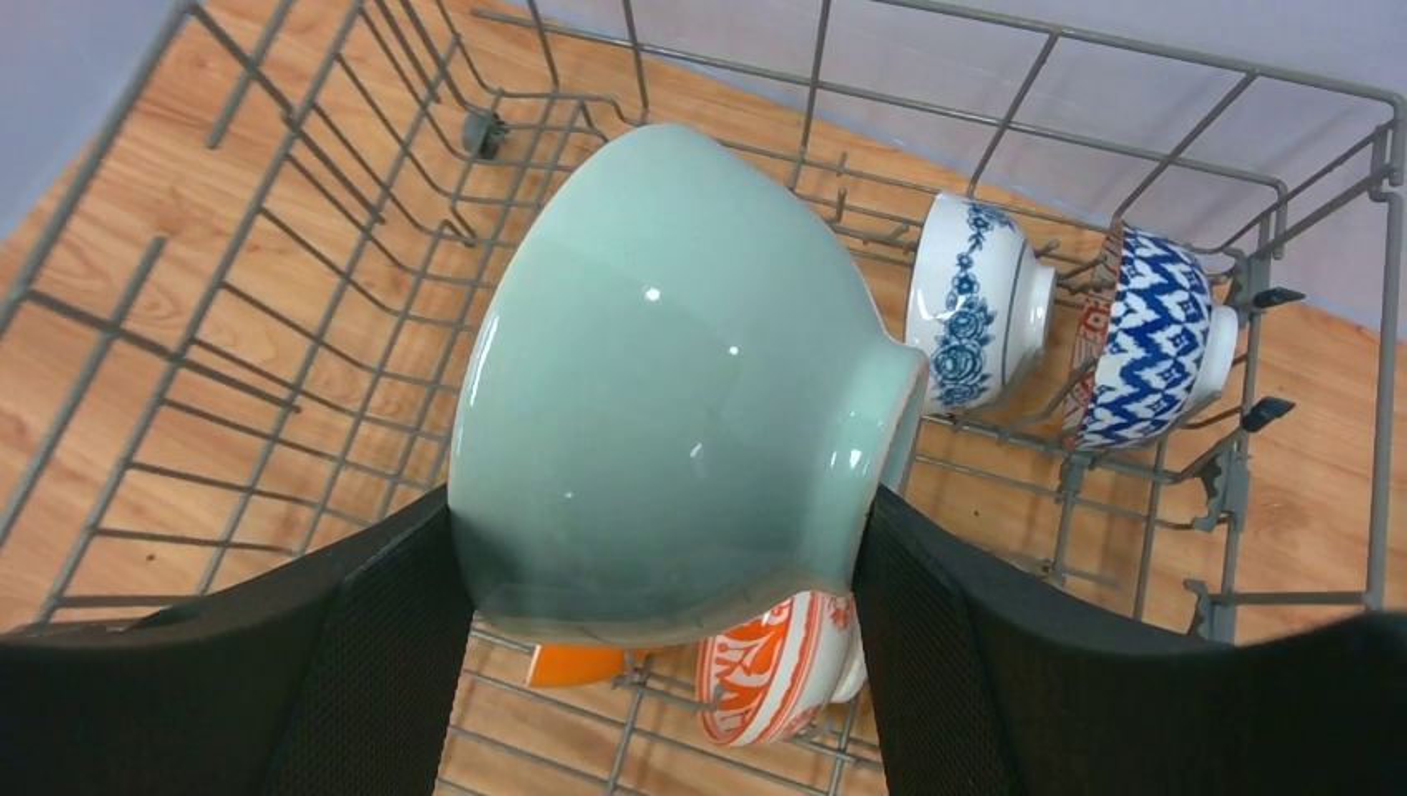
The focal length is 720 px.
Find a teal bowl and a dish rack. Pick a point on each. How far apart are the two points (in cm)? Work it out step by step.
Teal bowl: at (691, 397), depth ~ 11.3 cm
Dish rack: at (256, 261), depth ~ 50.7 cm
Offset in the image plane ~ 32.8 cm
Depth offset = 50.7 - 11.3 = 39.4 cm
Total distance = sqrt(offset in the image plane**2 + depth offset**2) = sqrt(32.8**2 + 39.4**2) = 51.3 cm
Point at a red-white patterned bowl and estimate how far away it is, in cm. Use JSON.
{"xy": [774, 662], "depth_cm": 29.7}
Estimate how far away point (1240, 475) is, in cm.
34.5
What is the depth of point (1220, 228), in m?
0.438
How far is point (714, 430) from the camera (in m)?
0.114
